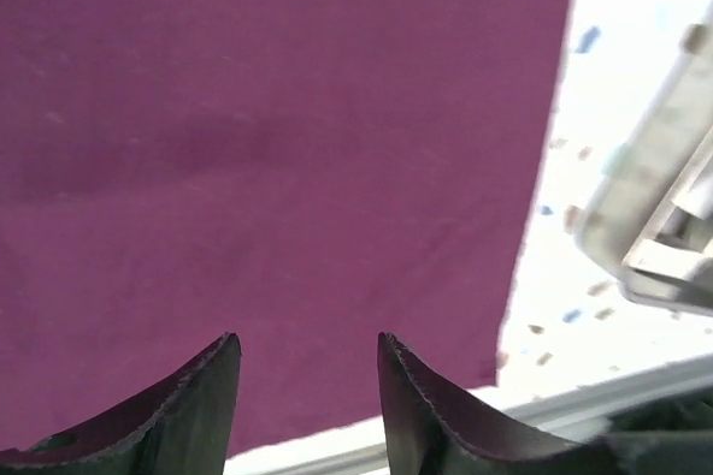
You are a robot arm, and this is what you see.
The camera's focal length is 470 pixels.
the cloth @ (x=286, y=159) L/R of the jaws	left
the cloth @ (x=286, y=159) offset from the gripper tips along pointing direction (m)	0.097
